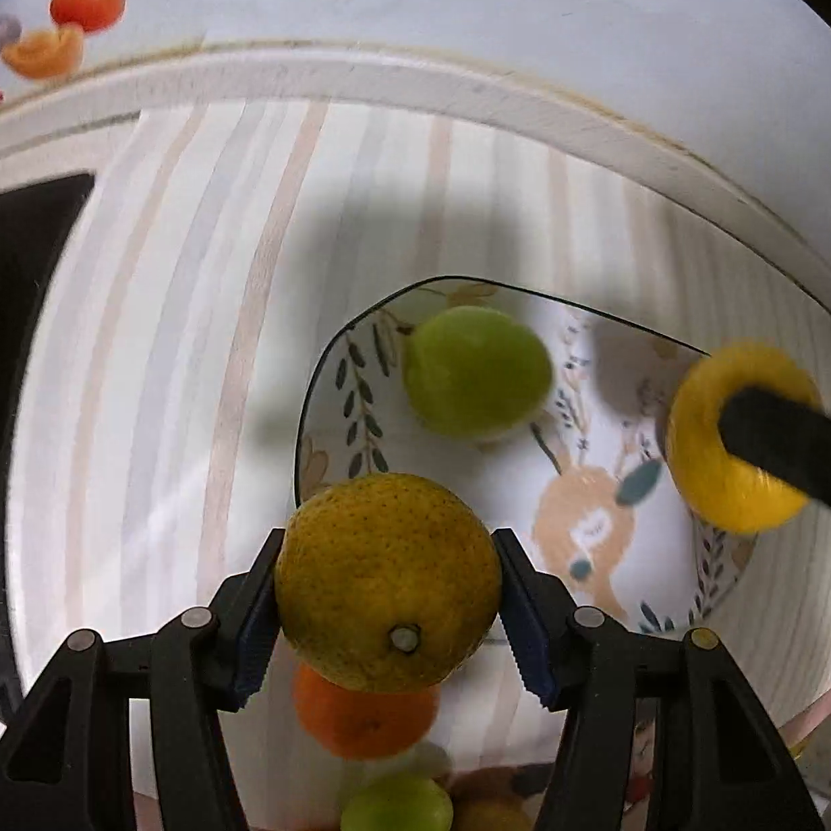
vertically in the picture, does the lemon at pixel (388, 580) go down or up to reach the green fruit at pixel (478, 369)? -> up
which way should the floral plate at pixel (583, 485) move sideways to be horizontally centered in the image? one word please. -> left
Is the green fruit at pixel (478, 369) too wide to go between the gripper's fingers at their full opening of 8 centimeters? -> no
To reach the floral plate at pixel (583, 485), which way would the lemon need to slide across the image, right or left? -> right
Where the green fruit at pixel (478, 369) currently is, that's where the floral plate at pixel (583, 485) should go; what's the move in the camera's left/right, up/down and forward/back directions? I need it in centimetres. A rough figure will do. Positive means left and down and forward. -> (7, -5, -5)
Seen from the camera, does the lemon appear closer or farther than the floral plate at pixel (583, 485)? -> closer
